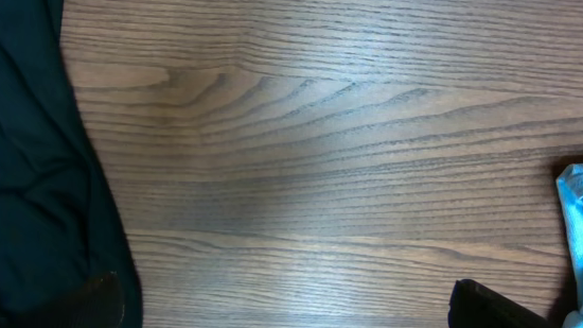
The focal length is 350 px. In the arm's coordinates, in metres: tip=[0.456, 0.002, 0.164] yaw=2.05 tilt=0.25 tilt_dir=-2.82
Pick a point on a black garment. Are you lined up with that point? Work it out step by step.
Black garment: pixel (36, 234)
Where the gripper would land: (278, 166)
Error right in the image ~ -0.179 m
Error up in the image ~ -0.049 m
Image right, in the arm's axes = (cos(yaw), sin(yaw)) = (cos(2.05), sin(2.05)) = (-0.461, 0.887)
Image up, in the arm's axes = (-sin(yaw), cos(yaw)) = (-0.887, -0.461)
Move = error right * image right + error up * image up = -0.179 * (-0.461, 0.887) + (-0.049) * (-0.887, -0.461) = (0.126, -0.136) m
New position = tip + move = (0.456, 0.002) + (0.126, -0.136) = (0.582, -0.134) m
Distance to move = sqrt(0.126**2 + (-0.136)**2) = 0.185 m
Lined up (within 0.02 m)? 0.185 >= 0.02, so no
